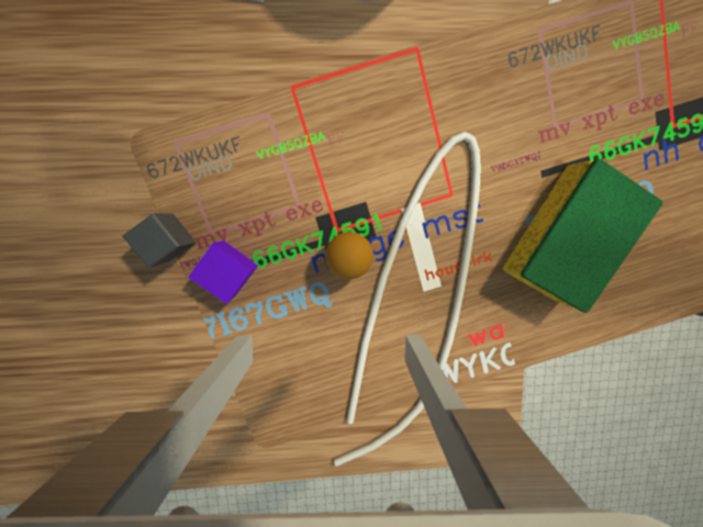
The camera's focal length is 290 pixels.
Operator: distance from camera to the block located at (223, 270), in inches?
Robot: About 9.2 in from the camera.
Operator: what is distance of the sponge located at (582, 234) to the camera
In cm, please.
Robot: 23.4 cm, roughly.
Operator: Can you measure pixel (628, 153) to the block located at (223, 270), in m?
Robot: It comes to 0.369 m.
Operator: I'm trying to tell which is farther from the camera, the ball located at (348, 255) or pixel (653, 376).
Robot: Pixel (653, 376) is farther.
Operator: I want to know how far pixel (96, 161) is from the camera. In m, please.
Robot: Around 0.234 m.
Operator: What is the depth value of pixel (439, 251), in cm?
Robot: About 26.3 cm.
